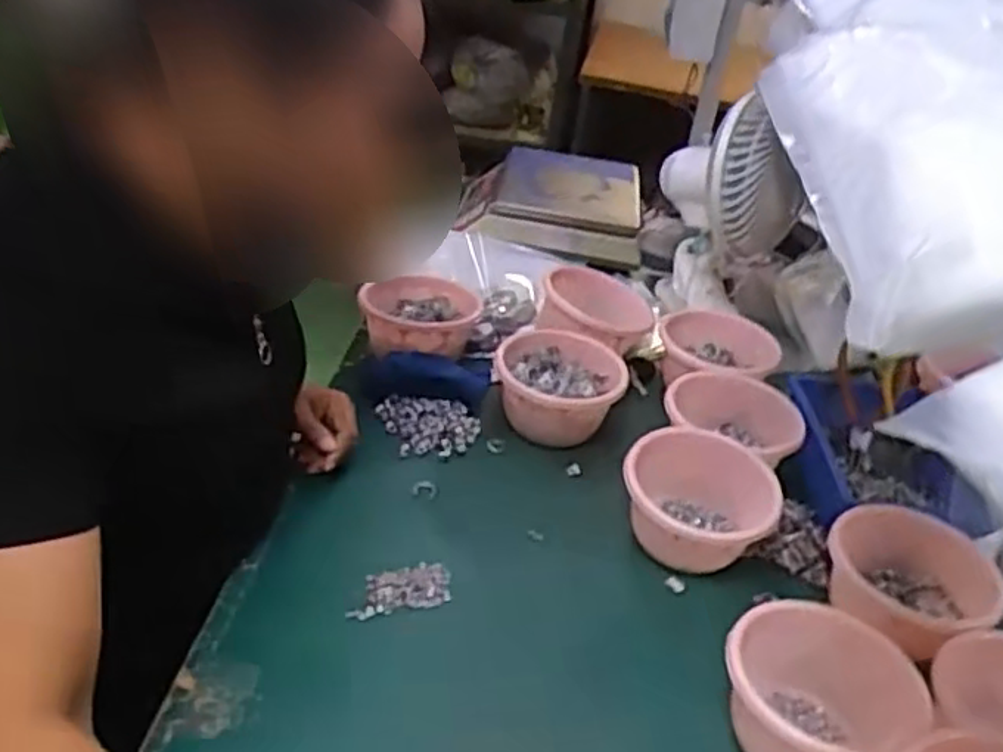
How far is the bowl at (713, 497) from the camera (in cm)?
89.7
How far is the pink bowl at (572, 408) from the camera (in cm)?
103.5
